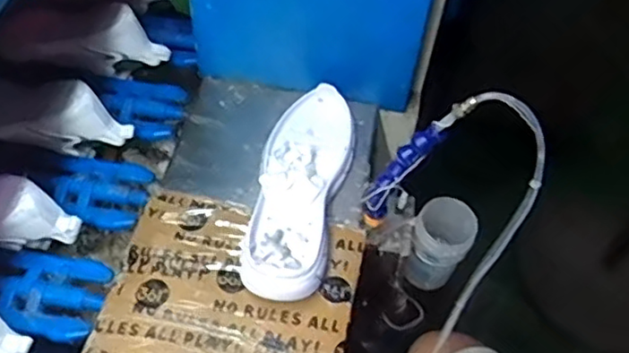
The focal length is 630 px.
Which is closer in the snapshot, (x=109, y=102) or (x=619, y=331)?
(x=109, y=102)

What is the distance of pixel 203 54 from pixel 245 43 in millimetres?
63

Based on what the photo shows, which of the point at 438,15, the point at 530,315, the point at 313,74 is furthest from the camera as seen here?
the point at 530,315

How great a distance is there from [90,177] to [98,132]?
60mm

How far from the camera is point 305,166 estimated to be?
0.745m

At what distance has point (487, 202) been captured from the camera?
1156mm

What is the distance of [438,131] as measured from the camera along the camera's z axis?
636 mm

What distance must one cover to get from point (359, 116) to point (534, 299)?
85.6cm

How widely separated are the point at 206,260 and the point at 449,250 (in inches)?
11.57

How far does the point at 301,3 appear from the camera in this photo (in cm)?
75.0

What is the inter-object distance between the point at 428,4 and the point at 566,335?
990 millimetres

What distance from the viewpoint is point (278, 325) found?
25.31 inches

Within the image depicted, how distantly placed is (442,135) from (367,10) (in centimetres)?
19.9

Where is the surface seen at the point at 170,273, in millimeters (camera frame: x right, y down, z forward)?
(-153, 103, 672)

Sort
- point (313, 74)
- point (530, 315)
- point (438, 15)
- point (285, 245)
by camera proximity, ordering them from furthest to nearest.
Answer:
point (530, 315) → point (313, 74) → point (438, 15) → point (285, 245)

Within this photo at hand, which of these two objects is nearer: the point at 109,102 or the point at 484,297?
the point at 109,102

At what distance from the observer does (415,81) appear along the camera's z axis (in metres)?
0.817

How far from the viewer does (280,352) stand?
2.048 feet

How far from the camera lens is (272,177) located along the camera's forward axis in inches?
27.94

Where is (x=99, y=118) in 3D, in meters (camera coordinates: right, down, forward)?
(-0.260, -0.070, 0.767)

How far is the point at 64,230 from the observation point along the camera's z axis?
2.266 feet

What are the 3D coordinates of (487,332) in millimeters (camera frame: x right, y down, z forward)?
(402, 362, 1465)

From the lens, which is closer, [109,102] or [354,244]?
[354,244]
